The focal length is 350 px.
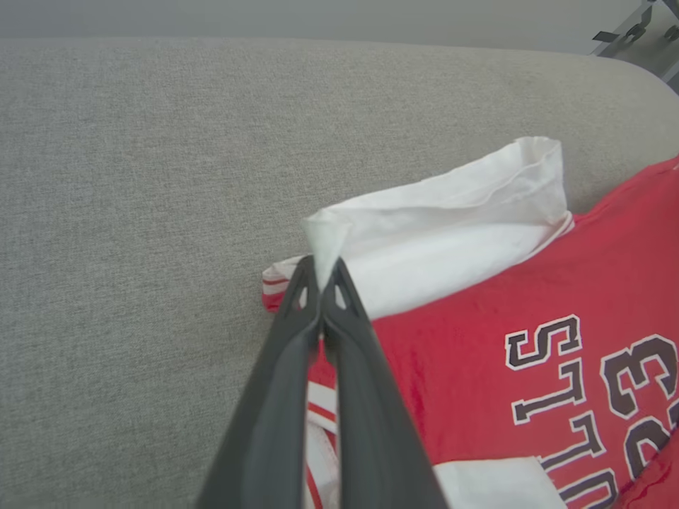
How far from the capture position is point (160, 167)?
0.666 ft

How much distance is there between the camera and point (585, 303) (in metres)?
0.26

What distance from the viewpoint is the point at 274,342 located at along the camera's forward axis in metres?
0.07

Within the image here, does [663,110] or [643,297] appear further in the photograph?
[663,110]

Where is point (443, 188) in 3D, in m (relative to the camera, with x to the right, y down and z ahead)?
(0.038, -0.025, 0.131)

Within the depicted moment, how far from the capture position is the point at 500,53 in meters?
0.41

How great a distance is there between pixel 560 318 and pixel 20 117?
38.2cm

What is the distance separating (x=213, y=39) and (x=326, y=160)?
0.530 feet

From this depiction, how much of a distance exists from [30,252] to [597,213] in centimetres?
39.5

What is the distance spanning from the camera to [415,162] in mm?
267

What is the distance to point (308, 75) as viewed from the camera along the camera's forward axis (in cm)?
28.1

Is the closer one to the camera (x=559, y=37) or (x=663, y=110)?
(x=663, y=110)

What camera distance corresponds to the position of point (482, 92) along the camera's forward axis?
1.116 ft

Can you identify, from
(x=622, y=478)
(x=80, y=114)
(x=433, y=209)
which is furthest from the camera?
(x=622, y=478)

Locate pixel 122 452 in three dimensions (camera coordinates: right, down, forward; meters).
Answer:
(-0.099, 0.091, 0.148)

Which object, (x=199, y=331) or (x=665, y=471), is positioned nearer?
(x=199, y=331)

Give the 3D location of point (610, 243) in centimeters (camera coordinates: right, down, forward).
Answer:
(22.0, -0.9, 29.5)

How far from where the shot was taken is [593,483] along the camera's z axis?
0.22 metres

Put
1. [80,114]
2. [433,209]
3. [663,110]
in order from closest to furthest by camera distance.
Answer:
[433,209], [80,114], [663,110]

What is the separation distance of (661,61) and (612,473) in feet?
6.83

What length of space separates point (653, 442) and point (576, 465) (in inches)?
2.96

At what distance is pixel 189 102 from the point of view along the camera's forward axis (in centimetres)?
23.2

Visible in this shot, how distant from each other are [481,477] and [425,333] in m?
0.08
